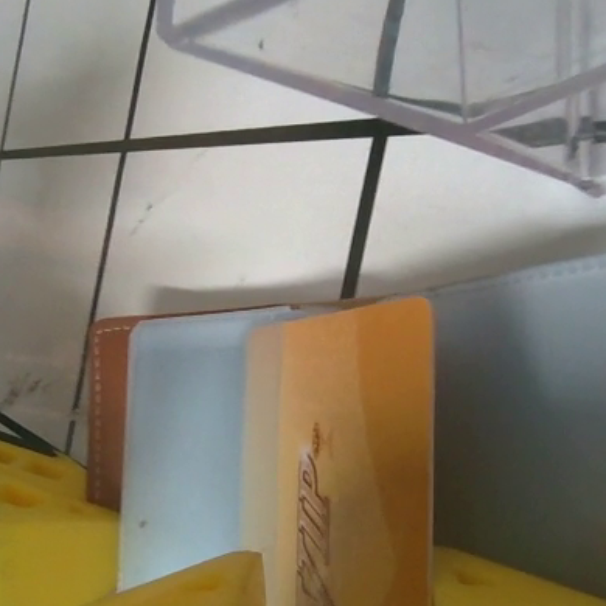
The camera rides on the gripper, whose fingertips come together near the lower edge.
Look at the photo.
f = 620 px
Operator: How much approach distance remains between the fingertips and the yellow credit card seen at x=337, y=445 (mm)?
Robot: ~10 mm.
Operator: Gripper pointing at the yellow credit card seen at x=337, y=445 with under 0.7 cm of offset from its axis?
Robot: No.
